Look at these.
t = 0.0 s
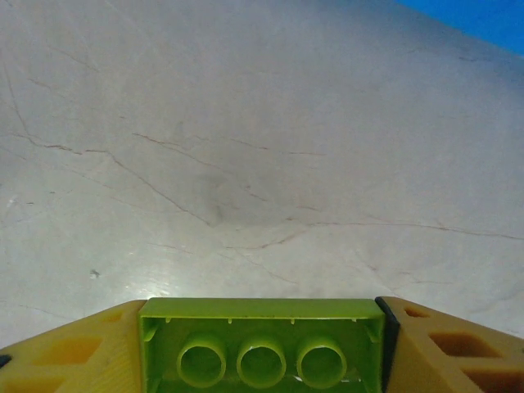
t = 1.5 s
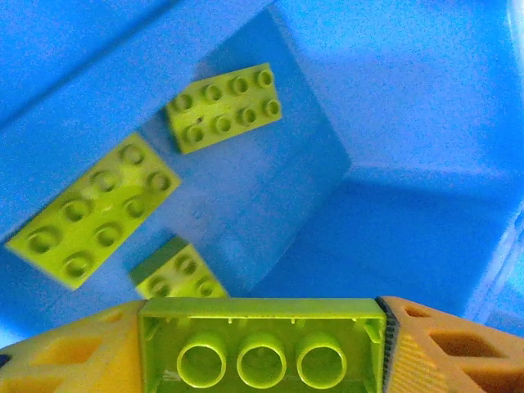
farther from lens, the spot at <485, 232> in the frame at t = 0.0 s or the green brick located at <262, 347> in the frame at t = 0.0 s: spot at <485, 232> in the frame at t = 0.0 s
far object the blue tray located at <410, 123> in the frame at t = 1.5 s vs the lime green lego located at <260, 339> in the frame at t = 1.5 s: blue tray
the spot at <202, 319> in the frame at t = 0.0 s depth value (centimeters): 8.0
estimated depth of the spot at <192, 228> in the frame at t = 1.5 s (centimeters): 17.5
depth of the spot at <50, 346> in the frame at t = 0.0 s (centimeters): 6.9
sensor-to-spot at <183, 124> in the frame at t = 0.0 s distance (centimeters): 14.9
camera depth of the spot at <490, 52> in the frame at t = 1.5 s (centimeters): 13.4
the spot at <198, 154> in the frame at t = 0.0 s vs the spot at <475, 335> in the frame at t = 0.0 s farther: spot at <198, 154> in the frame at t = 0.0 s
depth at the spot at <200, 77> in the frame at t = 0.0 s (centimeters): 14.6
